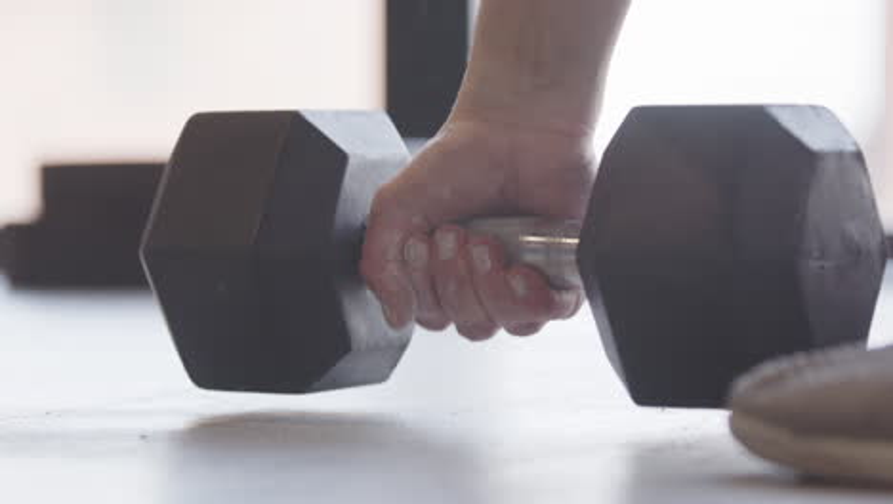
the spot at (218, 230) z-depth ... 1.36 m
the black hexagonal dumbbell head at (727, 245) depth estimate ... 1.23 m
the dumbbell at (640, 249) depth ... 1.25 m
